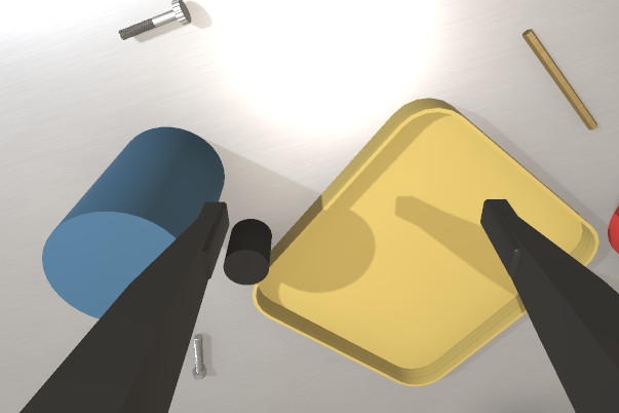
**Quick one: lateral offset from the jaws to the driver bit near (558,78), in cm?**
Right 11.8 centimeters.

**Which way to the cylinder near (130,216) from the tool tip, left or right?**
Left.

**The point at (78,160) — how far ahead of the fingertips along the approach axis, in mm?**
80 millimeters.

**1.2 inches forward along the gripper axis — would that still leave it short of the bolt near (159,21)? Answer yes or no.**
Yes.

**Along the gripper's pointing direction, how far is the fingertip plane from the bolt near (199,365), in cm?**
7.5 centimeters.

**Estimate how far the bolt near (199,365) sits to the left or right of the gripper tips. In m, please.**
Left 0.107 meters.

